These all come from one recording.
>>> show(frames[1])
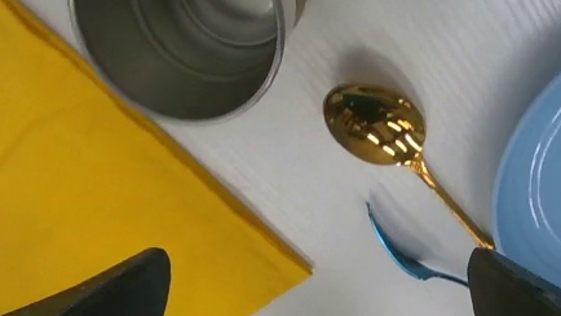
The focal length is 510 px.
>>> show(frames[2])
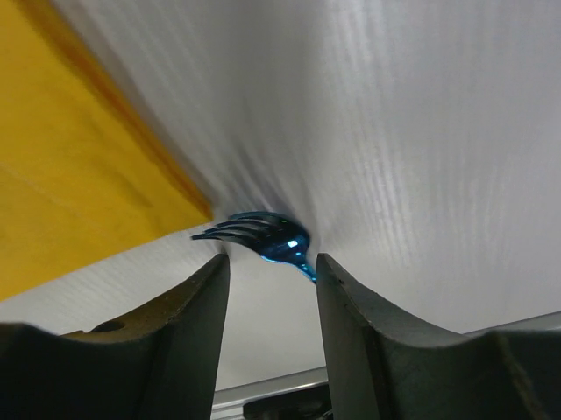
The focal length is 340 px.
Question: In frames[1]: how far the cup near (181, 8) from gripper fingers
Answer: Approximately 161 mm.

